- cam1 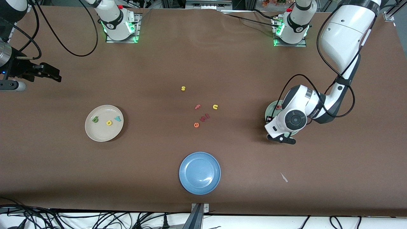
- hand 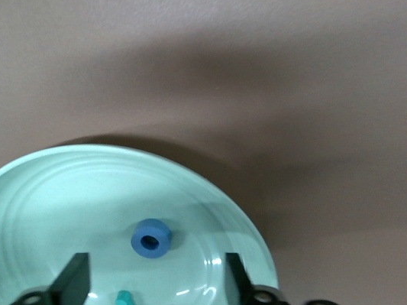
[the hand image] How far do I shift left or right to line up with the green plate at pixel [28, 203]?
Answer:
left 0.082 m
